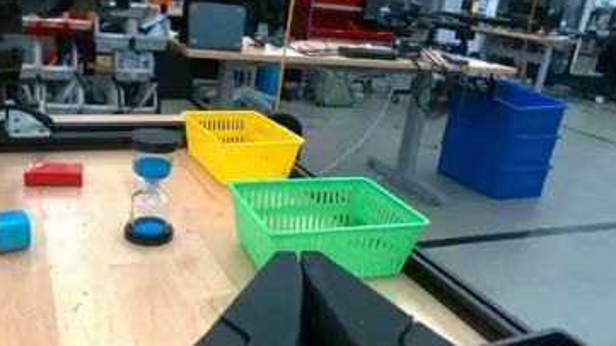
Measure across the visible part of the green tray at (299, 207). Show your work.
True size ≈ 16.2 cm
Opposite edges: (236, 227), (425, 227)
Size in pixels = 425 - 236 = 189 px
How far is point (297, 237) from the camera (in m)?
0.43
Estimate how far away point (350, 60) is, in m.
2.52
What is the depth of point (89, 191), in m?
0.61
